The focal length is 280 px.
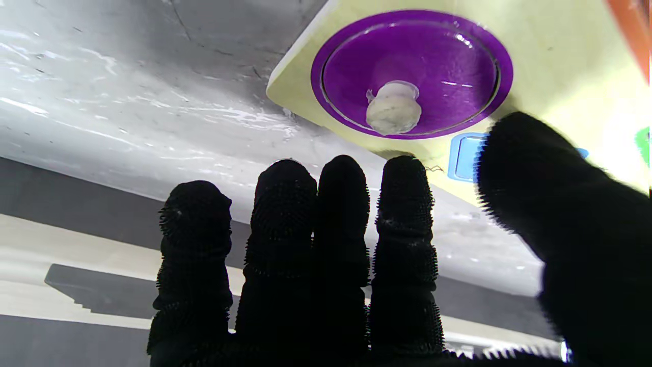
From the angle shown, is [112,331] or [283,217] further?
[112,331]

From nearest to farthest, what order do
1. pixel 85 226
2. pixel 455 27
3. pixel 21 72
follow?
pixel 455 27 → pixel 21 72 → pixel 85 226

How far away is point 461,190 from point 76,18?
0.16m

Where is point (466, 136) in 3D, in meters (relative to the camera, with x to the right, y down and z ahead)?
(0.048, -0.016, 0.091)

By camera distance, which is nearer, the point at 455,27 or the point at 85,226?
the point at 455,27

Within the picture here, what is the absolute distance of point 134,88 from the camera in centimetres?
10.8

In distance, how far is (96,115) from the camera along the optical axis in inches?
5.51

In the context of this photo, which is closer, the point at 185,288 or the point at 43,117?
the point at 185,288

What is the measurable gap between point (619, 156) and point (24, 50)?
20.3 cm

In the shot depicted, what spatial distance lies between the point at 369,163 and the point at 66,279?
37.8cm

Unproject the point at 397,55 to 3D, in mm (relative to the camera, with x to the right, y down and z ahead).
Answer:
(18, -31, 66)

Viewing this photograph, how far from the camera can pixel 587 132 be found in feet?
0.26

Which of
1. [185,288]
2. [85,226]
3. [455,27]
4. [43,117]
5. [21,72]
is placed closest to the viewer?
[455,27]

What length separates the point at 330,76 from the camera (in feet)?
0.25

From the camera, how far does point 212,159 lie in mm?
170

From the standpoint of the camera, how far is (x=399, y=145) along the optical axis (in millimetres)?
105

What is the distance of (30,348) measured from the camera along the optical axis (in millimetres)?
292

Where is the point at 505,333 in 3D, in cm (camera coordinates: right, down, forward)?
(46.9, 37.5, 70.6)

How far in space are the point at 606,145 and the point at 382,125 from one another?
0.231 ft

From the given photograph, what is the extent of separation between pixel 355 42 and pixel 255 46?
28mm

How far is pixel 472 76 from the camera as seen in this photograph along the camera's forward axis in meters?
0.07

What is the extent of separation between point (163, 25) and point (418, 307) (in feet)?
0.39

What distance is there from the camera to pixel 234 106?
107mm
